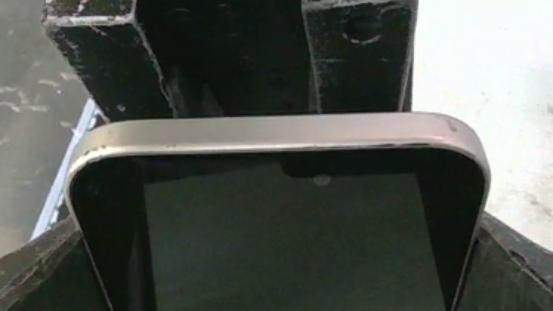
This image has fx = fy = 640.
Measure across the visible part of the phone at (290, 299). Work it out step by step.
True size ≈ 6.7 cm
Endpoints: (108, 304), (457, 295)
Size in the image = √((457 - 108)² + (304 - 295)²) = 349 px
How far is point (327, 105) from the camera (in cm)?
14.1
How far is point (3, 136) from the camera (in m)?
0.411
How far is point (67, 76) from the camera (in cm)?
43.1
